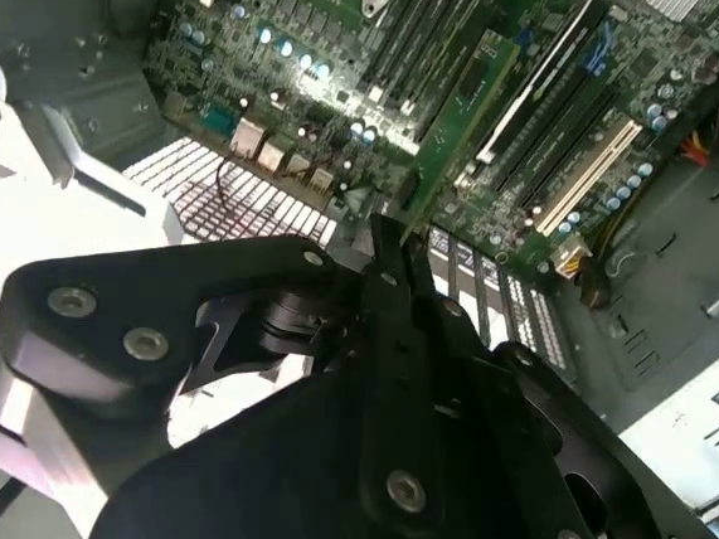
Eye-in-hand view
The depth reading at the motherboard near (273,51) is 12.5 inches.
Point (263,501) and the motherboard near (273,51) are 12.1 inches apart.
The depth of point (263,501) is 2.5 inches.
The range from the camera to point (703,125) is 11.1 inches.
